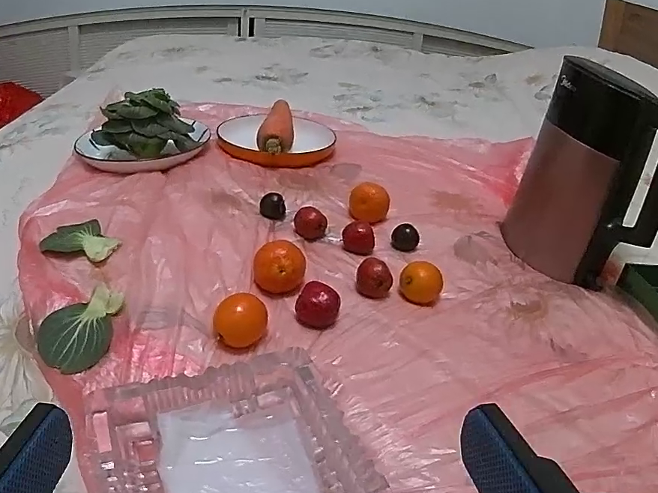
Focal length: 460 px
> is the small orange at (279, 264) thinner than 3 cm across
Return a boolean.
false
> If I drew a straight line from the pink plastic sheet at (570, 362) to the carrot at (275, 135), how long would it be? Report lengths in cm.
43.2 cm
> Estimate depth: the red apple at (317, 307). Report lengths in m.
0.347 m
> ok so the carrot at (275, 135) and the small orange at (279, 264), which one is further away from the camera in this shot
the carrot
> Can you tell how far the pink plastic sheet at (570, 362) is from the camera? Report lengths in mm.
314 mm
